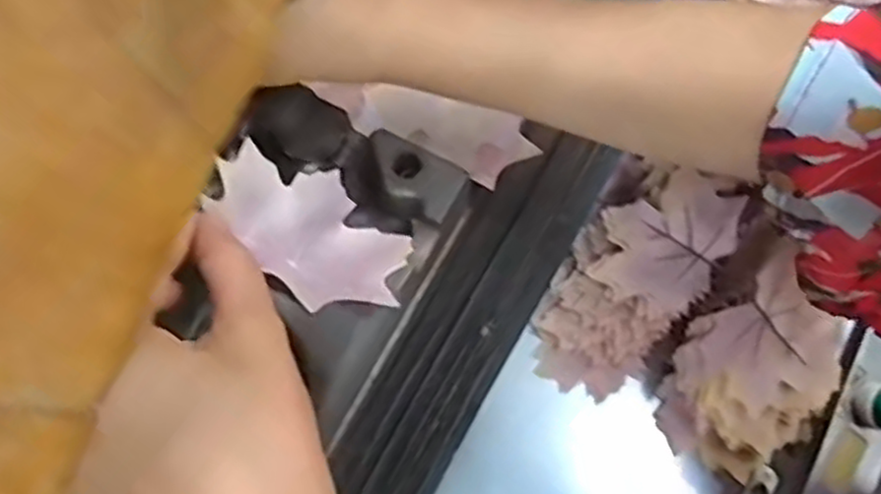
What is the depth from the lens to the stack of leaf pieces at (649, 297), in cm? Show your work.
Opposite edges: (704, 177), (565, 391)
Actual span across the view ≈ 15.2 cm
Apparent span = √((704 - 565)² + (391 - 177)²) = 255 px
Focal length ≈ 750 px
Distance from the camera = focal length · actual span / apparent span = 750 · 15.2 / 255 = 44.7 cm
